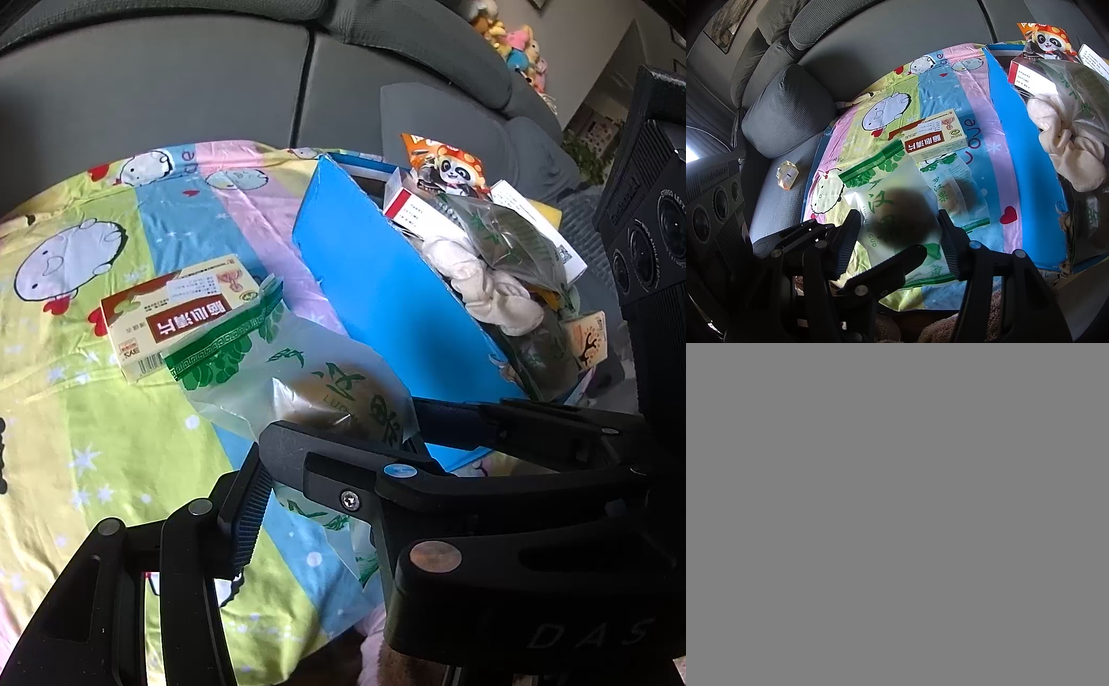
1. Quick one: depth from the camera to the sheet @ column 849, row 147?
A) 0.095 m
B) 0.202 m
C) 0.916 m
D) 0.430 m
D) 0.430 m
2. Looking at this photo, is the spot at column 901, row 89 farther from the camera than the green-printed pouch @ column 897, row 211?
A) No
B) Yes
B) Yes
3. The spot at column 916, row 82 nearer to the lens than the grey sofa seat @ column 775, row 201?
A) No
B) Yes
B) Yes
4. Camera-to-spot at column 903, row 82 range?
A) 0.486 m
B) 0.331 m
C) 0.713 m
A) 0.486 m
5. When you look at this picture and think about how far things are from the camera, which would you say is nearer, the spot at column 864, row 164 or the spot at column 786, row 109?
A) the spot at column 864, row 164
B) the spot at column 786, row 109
A) the spot at column 864, row 164
